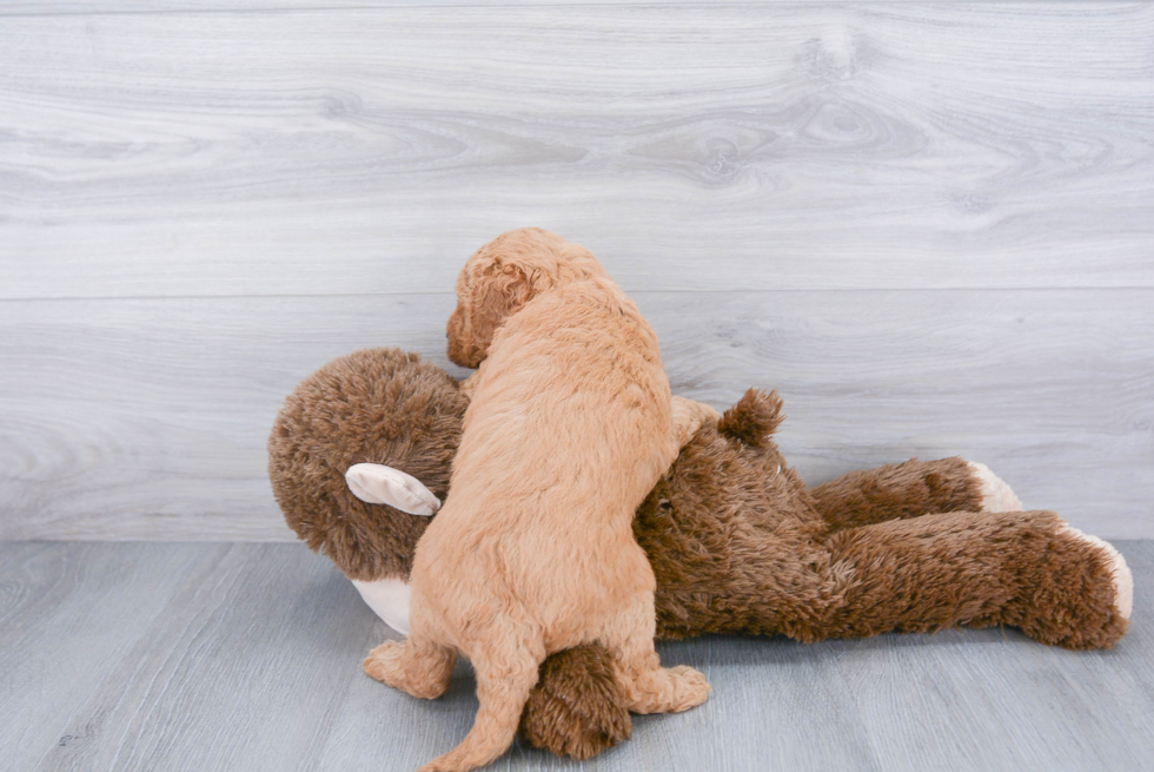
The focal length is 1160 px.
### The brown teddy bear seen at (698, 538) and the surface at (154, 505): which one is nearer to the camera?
the brown teddy bear seen at (698, 538)

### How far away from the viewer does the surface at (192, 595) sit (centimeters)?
90.1 cm

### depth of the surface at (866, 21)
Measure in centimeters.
84.0 cm

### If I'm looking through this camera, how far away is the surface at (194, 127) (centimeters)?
87.8 cm

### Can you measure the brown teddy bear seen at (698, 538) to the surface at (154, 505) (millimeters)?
478 mm

